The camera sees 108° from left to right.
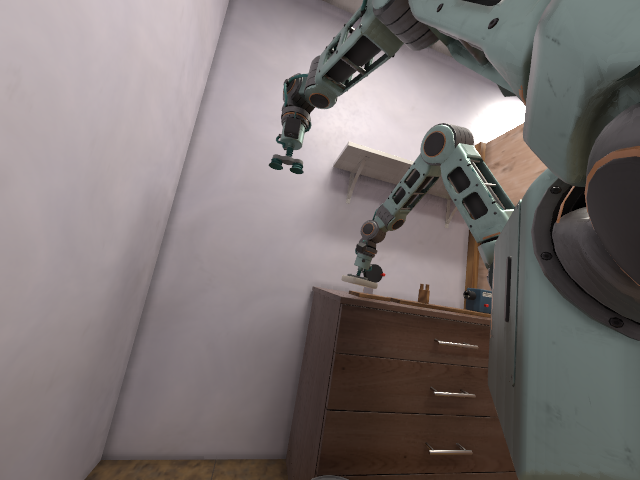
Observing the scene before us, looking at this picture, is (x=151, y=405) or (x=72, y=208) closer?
(x=72, y=208)

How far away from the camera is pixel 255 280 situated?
1.145 m

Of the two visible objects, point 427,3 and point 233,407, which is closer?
point 427,3

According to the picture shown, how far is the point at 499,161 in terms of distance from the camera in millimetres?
1424

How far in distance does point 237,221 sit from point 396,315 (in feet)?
2.745

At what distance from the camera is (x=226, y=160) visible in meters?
1.177

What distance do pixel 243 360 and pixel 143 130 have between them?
1003 mm

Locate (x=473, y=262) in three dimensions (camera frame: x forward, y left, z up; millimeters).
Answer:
(1413, -930, -136)

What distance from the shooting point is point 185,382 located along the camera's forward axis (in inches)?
40.35

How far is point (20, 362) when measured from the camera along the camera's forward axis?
1.659 ft

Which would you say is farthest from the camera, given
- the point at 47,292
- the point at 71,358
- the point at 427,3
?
the point at 71,358

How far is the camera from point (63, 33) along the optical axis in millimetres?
454

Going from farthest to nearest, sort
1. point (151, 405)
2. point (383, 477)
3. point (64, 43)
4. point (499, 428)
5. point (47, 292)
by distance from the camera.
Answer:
1. point (151, 405)
2. point (499, 428)
3. point (383, 477)
4. point (47, 292)
5. point (64, 43)

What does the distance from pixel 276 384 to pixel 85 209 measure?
3.298 feet

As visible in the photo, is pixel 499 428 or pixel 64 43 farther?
pixel 499 428

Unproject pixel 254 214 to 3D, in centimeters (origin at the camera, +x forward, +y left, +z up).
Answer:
(118.0, 33.1, 12.9)

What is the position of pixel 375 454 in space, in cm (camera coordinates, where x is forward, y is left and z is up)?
(75.2, -17.9, -69.1)

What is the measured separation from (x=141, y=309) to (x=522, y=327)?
126.1 cm

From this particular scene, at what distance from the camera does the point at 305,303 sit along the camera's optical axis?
46.87 inches

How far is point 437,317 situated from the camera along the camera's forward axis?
851 millimetres

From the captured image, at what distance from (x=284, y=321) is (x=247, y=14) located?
167.7 centimetres

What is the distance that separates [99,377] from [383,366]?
97.7 cm

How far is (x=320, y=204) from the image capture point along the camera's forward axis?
1.271 metres
